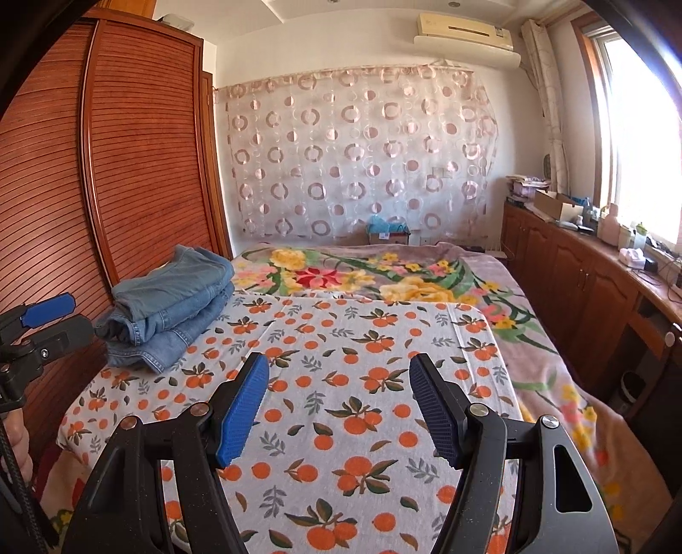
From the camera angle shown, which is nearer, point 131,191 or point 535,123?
point 131,191

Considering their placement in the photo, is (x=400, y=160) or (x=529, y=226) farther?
(x=400, y=160)

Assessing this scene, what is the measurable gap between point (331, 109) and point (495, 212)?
1.593 meters

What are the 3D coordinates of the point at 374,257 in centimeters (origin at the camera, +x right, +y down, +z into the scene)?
(19.0, -17.2, 139.5)

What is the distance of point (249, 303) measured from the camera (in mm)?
571

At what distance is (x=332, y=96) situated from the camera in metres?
1.674

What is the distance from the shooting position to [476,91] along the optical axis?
4.845ft

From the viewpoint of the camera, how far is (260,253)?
146.0 cm

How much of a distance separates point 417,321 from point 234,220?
85.90 inches

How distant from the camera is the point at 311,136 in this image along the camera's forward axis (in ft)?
6.055

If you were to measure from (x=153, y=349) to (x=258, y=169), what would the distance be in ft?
6.683

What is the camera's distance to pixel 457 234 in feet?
6.758

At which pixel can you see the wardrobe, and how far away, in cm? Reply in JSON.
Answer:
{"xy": [140, 170], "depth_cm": 71.4}

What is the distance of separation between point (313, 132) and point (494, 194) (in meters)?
1.573

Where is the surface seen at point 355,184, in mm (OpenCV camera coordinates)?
(138, -839, 2010)

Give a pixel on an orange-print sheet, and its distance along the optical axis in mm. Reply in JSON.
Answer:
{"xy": [341, 367], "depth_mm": 390}

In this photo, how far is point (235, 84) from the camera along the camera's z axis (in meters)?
1.648

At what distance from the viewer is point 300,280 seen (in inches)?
46.71

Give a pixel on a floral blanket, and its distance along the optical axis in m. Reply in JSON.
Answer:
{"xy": [384, 272], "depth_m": 1.235}

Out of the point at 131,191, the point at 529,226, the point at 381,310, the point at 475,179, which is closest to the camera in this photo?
the point at 381,310
